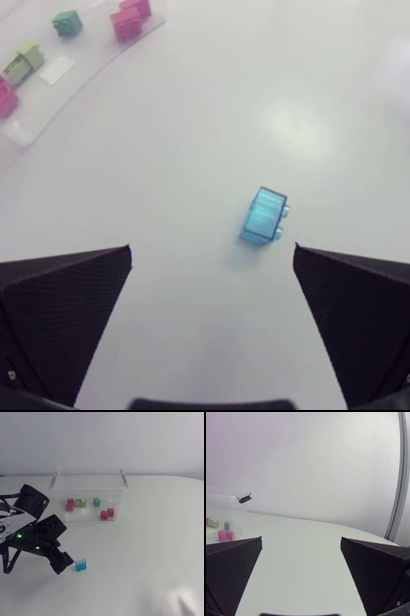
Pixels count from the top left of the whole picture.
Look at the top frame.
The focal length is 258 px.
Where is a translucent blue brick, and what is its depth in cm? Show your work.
Pixel: (263, 214)
Opposite edges: (248, 211), (279, 224)
Size in the image = √((279 − 248)² + (224 − 211)²) = 34 px
Actual size ≈ 2.2 cm
Depth = focal length × actual size / size in the image = 258 × 2.2 / 34 = 16.7 cm
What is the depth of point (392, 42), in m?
0.268
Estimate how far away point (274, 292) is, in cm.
17.3
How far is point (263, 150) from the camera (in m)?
0.209
